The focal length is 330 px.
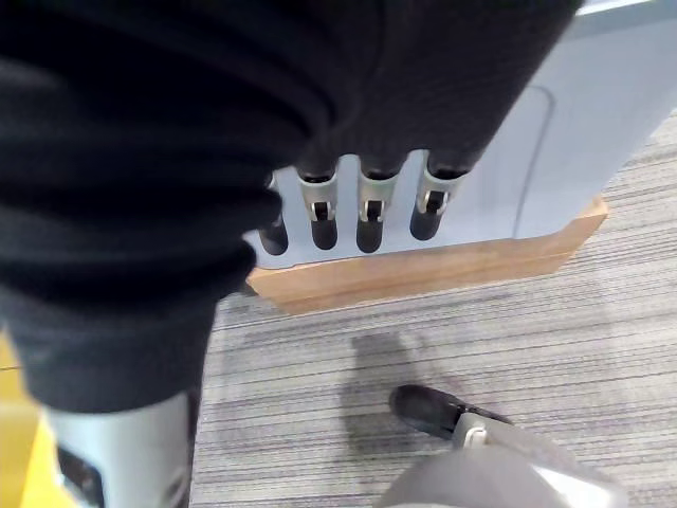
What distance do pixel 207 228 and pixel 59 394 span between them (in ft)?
0.12

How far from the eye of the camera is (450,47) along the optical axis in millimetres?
63

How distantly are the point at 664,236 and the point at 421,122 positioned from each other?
0.67 meters

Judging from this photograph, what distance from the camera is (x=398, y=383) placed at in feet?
1.82

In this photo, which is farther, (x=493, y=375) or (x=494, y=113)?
(x=493, y=375)

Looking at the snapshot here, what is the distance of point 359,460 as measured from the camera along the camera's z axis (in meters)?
0.54

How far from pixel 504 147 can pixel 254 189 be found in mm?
274

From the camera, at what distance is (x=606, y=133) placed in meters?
0.26

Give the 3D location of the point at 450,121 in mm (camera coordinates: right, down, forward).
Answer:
(32, -38, 85)

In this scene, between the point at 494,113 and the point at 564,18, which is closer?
the point at 564,18

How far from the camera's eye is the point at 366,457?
0.53 metres

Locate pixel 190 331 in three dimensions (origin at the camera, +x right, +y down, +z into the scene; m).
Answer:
(-0.026, 0.012, 0.066)

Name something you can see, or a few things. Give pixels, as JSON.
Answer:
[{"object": "box wall", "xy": [592, 127]}]

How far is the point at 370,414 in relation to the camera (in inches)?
21.76

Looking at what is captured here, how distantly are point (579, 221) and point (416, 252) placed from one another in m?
0.20

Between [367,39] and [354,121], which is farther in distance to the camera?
[354,121]

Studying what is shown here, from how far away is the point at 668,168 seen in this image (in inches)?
21.32

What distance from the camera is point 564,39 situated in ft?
0.59
